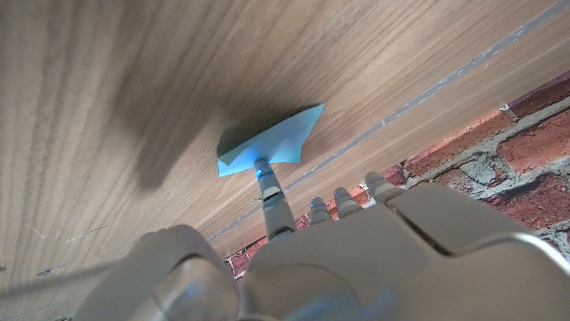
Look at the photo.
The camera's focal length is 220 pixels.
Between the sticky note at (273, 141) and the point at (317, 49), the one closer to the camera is the point at (317, 49).
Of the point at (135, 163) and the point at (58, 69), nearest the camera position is the point at (58, 69).
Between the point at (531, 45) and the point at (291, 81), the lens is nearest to the point at (291, 81).
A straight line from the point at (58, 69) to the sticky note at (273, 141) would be 4.4 inches long.
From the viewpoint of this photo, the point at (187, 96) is 4.3 inches away.
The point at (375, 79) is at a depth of 6.2 inches.
